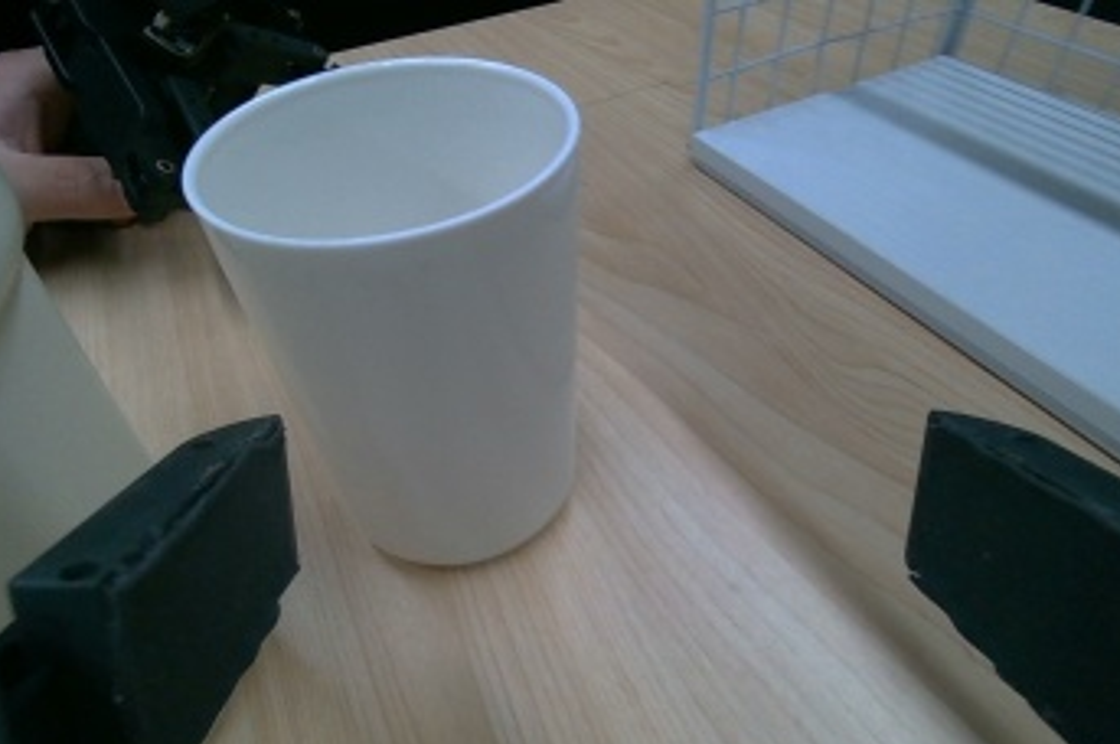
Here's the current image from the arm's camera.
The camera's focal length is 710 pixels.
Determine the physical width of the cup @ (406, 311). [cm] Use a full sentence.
The real width of the cup @ (406, 311) is roughly 6.6 cm.
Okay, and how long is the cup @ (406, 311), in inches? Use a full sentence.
Based on the photo, the length of the cup @ (406, 311) is estimated at 4.6 in.
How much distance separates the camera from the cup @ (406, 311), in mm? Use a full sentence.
The estimated depth of the cup @ (406, 311) from the camera is 123 mm.
